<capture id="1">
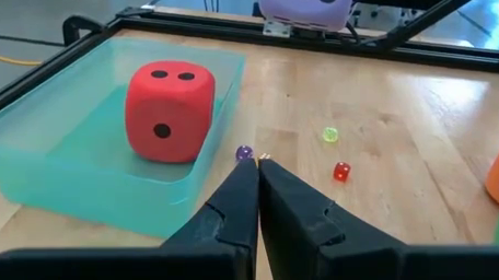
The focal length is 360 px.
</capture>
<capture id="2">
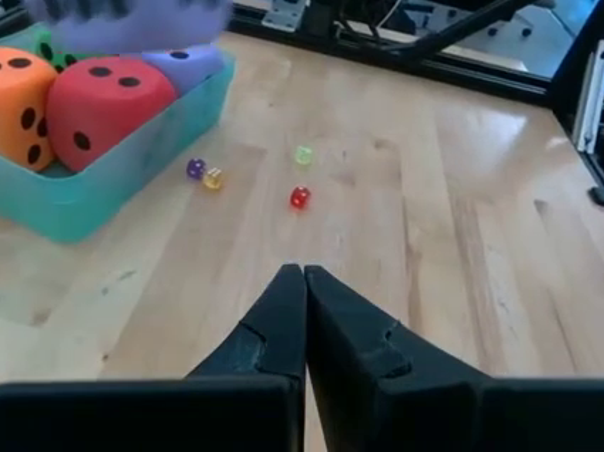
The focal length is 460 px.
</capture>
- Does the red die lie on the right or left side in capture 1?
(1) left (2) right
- 1
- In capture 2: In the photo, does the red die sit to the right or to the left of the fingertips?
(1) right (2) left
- 2
